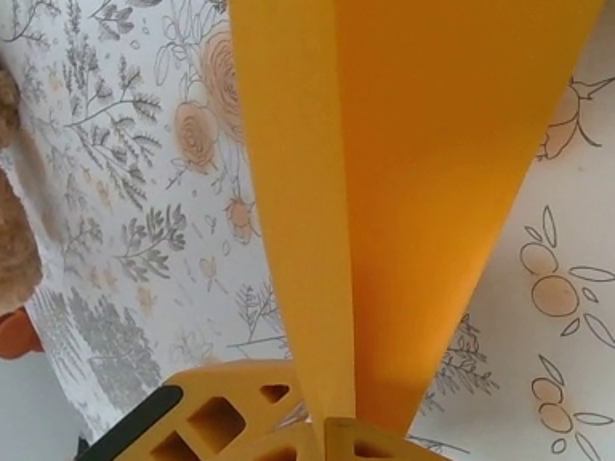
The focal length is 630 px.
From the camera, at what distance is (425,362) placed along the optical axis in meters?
0.112

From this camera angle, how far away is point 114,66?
288mm

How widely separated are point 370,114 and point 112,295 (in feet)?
1.096

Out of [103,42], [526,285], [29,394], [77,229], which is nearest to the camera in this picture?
[526,285]

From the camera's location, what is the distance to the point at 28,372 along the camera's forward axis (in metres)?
0.681

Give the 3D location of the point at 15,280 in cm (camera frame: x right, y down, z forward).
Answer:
(-18.6, 3.2, 40.5)

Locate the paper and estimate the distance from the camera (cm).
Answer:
(447, 31), 10.5 cm

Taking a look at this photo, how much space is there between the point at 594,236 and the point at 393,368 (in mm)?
61

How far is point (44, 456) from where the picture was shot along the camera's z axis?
2.215ft

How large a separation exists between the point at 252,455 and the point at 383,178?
0.165 ft

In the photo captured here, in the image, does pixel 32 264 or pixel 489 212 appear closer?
pixel 489 212

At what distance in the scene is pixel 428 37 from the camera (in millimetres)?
105

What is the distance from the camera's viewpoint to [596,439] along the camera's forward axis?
159 mm

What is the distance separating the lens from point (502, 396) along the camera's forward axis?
0.179 m

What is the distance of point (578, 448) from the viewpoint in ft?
0.541

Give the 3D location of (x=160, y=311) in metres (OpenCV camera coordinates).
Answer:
(-0.081, 0.045, 0.352)

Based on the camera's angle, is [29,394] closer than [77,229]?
No
